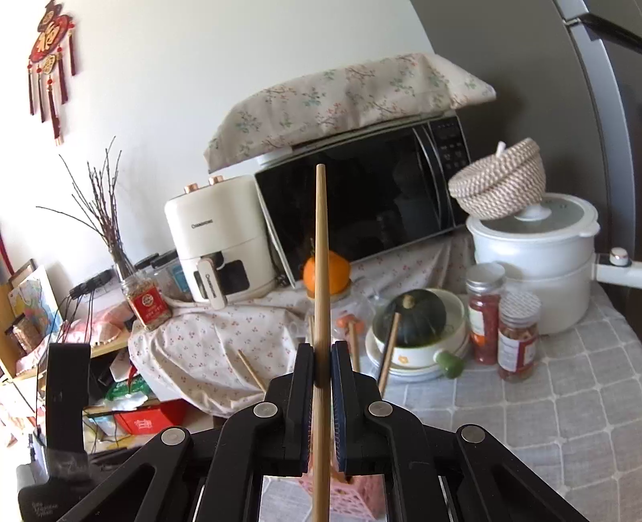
- Is the distance from the camera to the holder near (349, 498) greater than the distance to the spot at (290, 313)?
[A] Yes [B] No
- B
- does the spot at (129, 407) sit closer to the lens than the spot at (457, 335) does
[A] No [B] Yes
- A
- What distance separates the spot at (263, 103) from the camera?
[A] 478 mm [B] 275 mm
- A
- Looking at this photo, what's the depth of the spot at (418, 253)?
[A] 2077 mm [B] 669 mm [C] 1179 mm
- B
